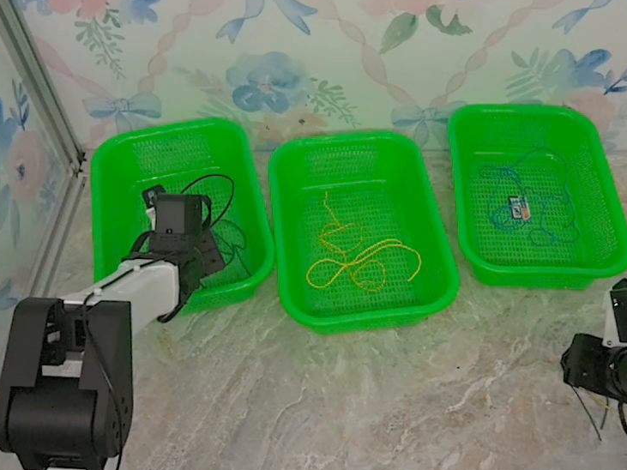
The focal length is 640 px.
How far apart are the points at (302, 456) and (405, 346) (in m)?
0.225
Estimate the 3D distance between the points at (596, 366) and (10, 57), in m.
1.002
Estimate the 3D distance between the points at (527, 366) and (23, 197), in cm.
88.2
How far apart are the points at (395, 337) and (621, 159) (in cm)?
60.0
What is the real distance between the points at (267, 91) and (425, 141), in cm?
32.2
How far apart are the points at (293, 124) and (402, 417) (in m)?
0.589
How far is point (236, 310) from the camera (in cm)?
101.4
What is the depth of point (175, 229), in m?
0.796
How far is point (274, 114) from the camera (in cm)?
120.5
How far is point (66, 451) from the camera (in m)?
0.507
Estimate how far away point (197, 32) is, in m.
1.063
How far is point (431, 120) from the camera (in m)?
1.209
